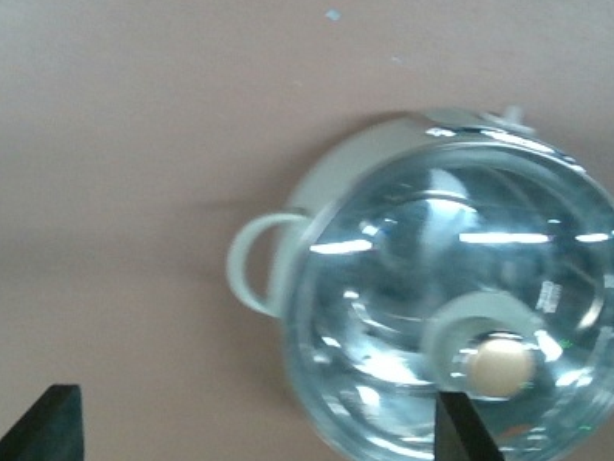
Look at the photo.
### How far is the pot at (466, 319) from me, looking through this camera (inches)?
14

### How far is the spot at pixel (255, 87) from me, looking through this camera (inches)?
19

### How far is the spot at pixel (208, 277) from me, looking through this camera (inches)?
20

